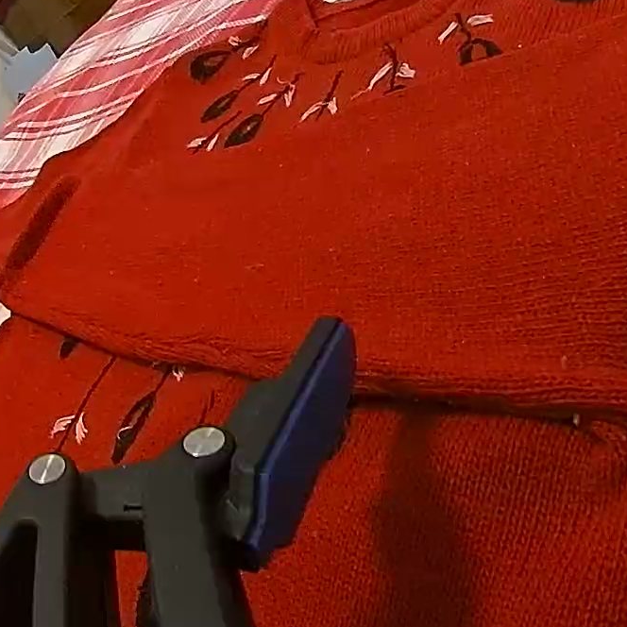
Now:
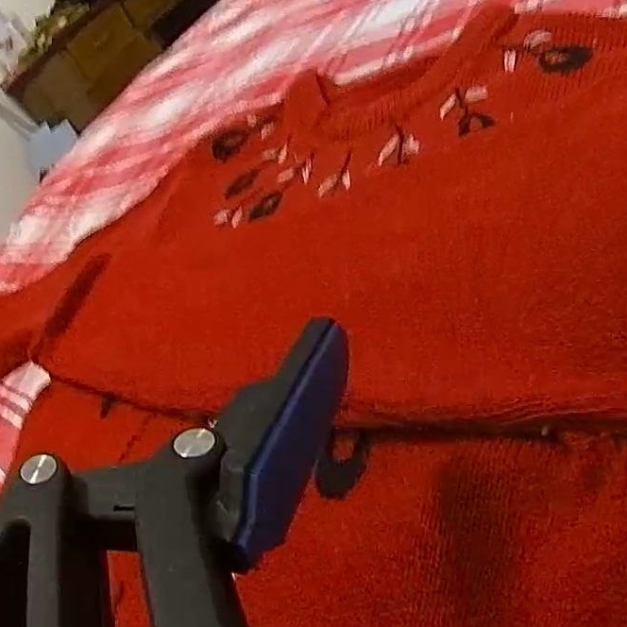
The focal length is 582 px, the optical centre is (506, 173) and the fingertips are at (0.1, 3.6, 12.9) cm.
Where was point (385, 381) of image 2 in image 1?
[379, 343]
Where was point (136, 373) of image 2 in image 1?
[101, 312]
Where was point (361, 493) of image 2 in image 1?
[351, 466]
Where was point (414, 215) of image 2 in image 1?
[409, 150]
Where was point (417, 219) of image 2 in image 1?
[413, 155]
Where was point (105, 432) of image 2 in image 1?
[67, 375]
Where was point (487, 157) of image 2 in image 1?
[493, 89]
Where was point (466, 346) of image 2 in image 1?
[472, 302]
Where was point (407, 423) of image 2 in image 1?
[404, 394]
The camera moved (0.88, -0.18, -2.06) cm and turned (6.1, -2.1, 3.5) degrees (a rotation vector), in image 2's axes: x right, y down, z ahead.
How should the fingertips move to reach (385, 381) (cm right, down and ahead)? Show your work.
Match in image 1: (379, 343)
Lens distortion: too large to triangulate
Depth ≈ 15.0 cm
Right of the camera ≈ -3.3 cm
Down from the camera ≈ 5.7 cm
From the fingertips = (right, down, depth) - fingertips = (-3.3, 5.7, 15.0) - (0.1, 3.6, 12.9) = (-3.4, 2.1, 2.1) cm
Between the fingers? no
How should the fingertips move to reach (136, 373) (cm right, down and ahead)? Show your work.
Match in image 1: (101, 312)
Lens distortion: too large to triangulate
Depth ≈ 20.8 cm
Right of the camera ≈ -16.4 cm
Down from the camera ≈ 8.8 cm
From the fingertips = (right, down, depth) - fingertips = (-16.4, 8.8, 20.8) - (0.1, 3.6, 12.9) = (-16.5, 5.2, 7.9) cm
Between the fingers? no
